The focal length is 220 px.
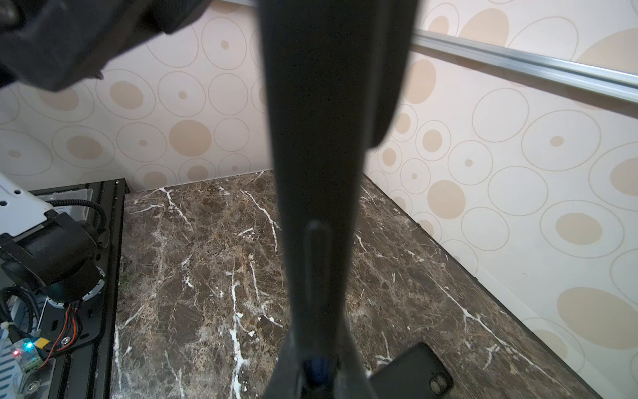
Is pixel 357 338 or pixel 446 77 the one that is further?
pixel 446 77

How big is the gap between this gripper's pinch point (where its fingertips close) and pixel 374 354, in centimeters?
37.7

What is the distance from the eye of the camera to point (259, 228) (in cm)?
55.6

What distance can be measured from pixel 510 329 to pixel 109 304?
2.539 ft

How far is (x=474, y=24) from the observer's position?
0.493 m

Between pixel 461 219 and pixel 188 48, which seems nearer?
pixel 188 48

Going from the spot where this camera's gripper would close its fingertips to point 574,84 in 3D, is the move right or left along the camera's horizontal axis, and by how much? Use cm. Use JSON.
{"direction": "right", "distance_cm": 41.7}

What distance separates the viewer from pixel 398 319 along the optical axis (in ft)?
1.465

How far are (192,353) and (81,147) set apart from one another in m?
0.528

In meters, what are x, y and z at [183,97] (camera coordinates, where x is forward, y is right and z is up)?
(0.570, -0.345, 0.239)

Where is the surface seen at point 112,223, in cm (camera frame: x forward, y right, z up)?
(49.8, -46.2, -5.4)

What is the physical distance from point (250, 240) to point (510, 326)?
596mm

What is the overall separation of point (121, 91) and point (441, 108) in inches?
30.57

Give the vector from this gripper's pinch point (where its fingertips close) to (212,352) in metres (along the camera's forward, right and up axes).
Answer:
(0.260, -0.169, -0.180)

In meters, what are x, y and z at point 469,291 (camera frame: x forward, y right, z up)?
(0.527, 0.356, -0.207)

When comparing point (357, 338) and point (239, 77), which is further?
point (239, 77)

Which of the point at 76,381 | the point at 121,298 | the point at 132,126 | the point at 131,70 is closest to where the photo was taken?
the point at 76,381

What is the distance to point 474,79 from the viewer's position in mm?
512

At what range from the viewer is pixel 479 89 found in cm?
50.7

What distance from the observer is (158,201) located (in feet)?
1.858

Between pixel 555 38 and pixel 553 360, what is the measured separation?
0.568 m

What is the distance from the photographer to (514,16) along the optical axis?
1.430ft

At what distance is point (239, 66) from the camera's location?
1.947 feet

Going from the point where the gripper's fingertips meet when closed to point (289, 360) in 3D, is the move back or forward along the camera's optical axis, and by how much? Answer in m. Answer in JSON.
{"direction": "back", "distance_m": 0.028}

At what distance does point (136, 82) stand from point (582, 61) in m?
0.869

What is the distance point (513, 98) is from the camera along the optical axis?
1.504ft

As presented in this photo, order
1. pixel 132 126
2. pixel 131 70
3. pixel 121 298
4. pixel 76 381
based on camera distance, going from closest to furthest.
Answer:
pixel 76 381
pixel 121 298
pixel 131 70
pixel 132 126
